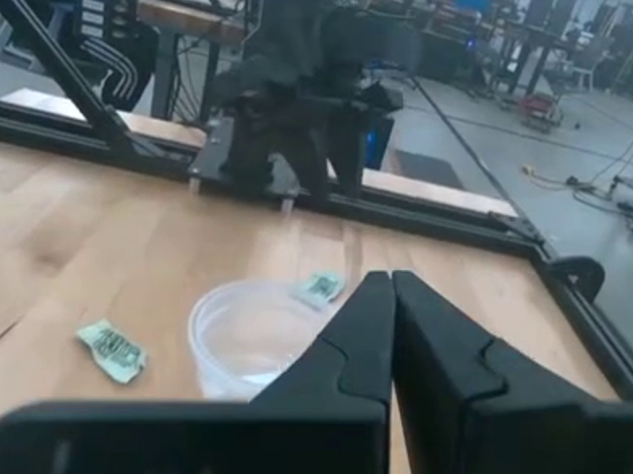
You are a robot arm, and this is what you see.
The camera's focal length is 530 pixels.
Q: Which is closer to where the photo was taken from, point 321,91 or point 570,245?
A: point 321,91
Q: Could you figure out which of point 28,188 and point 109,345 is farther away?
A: point 28,188
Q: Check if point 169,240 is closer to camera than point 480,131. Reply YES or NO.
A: YES
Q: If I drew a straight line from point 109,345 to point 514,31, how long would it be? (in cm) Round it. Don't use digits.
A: five hundred seven centimetres
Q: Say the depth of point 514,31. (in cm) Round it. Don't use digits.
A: four hundred sixty-three centimetres
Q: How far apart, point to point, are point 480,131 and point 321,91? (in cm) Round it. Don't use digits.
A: four hundred fifty-six centimetres
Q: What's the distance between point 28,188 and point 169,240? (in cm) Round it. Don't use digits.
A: fifteen centimetres
